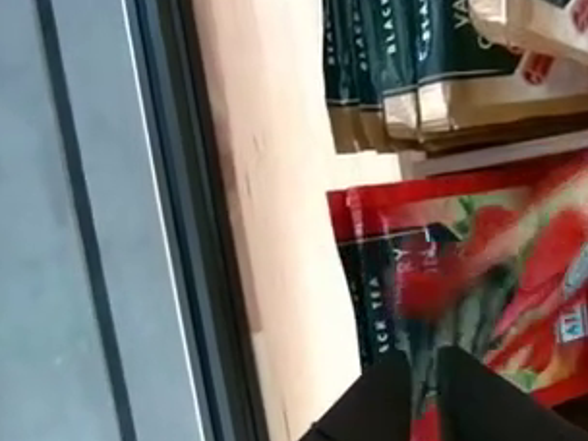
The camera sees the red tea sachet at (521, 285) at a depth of 131 mm.
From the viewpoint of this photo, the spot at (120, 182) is 1767 mm away.
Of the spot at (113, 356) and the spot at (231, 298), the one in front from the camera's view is the spot at (231, 298).
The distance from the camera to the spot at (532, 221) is 130 mm.
